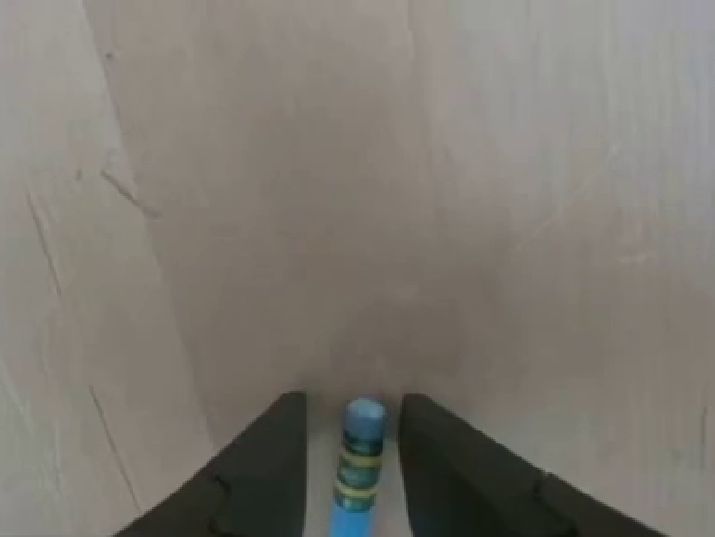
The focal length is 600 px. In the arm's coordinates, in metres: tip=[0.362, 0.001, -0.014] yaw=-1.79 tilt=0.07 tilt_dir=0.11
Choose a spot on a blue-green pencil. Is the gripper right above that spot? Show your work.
Blue-green pencil: at (356, 500)
Where the gripper would land: (356, 434)
Error right in the picture ≈ 0.000 m
Error up in the picture ≈ -0.008 m
Picture right, in the arm's axes = (cos(yaw), sin(yaw)) = (cos(-1.79), sin(-1.79)) = (-0.217, -0.976)
Picture up, in the arm's axes = (-sin(yaw), cos(yaw)) = (0.976, -0.217)
Move = error right * picture right + error up * picture up = 0.000 * (-0.217, -0.976) + (-0.008) * (0.976, -0.217) = (-0.008, 0.002) m
New position = tip + move = (0.362, 0.001) + (-0.008, 0.002) = (0.354, 0.003) m
Distance to move = sqrt((-0.008)^2 + 0.002^2) = 0.008 m
Lined up (within 0.02 m)? 0.008 < 0.02, so yes
